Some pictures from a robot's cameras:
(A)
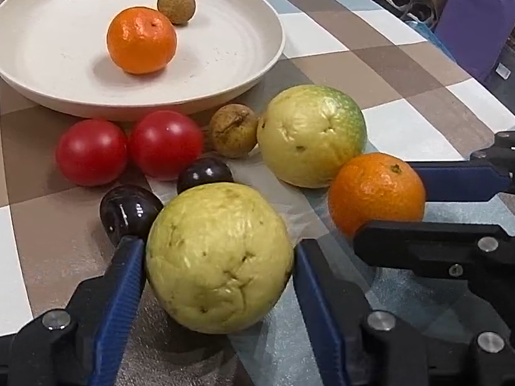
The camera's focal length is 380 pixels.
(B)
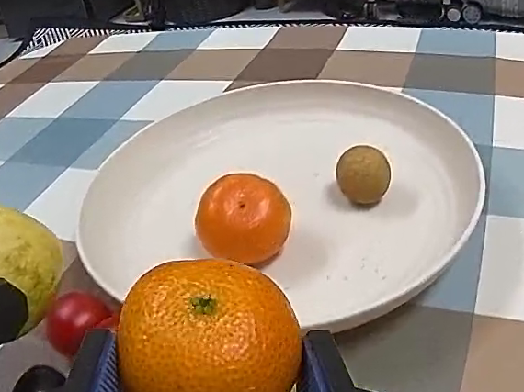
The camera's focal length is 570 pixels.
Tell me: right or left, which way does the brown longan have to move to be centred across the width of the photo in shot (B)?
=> Left.
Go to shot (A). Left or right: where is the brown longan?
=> Left.
